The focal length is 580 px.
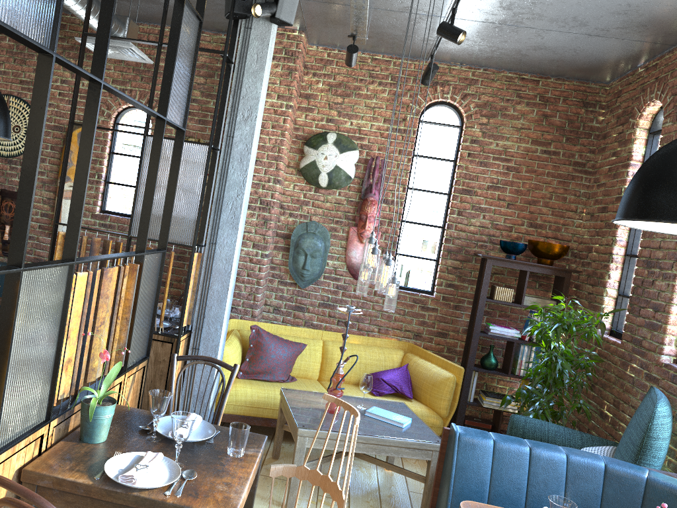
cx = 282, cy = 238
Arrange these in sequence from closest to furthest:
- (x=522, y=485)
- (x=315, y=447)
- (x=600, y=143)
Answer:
1. (x=522, y=485)
2. (x=315, y=447)
3. (x=600, y=143)

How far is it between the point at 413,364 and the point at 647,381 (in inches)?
70.7

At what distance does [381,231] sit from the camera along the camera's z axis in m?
5.35

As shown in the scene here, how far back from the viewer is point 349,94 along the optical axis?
17.6 ft

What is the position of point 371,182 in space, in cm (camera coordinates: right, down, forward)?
(81, -51, 535)

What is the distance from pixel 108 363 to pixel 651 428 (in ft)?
8.86

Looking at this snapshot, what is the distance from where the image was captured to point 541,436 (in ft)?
12.2

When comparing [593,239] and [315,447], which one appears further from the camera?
[593,239]

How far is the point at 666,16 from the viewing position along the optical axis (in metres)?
3.61

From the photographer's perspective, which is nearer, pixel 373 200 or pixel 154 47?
pixel 373 200

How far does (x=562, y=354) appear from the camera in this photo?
397cm

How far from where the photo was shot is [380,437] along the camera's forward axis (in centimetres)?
351

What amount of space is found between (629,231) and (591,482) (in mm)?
2444

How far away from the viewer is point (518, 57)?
482cm

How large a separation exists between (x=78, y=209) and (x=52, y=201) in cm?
391

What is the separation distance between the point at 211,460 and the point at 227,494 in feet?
0.86

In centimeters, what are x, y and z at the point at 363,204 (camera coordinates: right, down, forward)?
(72, -31, 526)

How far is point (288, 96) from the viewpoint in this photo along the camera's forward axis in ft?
16.6

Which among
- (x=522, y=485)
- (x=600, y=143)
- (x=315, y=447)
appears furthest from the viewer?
(x=600, y=143)

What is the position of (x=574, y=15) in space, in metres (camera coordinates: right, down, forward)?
(1.91, -1.47, 3.82)

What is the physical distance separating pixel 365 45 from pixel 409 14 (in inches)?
50.9

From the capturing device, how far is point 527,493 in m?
2.74

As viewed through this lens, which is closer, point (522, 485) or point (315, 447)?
point (522, 485)
